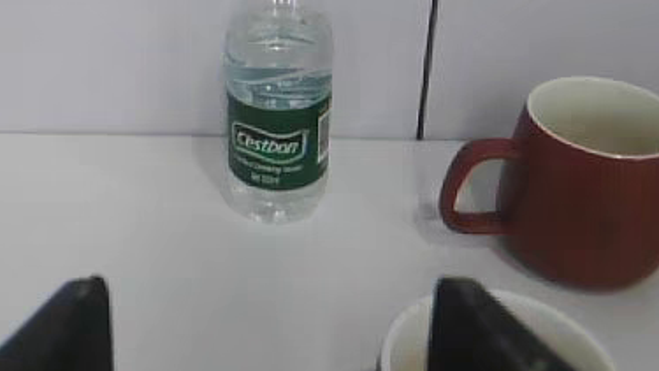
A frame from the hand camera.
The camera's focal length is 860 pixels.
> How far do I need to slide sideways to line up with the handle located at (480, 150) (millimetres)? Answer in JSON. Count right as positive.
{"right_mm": 116}
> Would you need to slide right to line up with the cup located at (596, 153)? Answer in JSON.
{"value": true}
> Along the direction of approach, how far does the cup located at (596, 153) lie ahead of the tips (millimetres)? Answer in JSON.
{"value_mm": 277}
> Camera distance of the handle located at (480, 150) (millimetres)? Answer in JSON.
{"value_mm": 448}
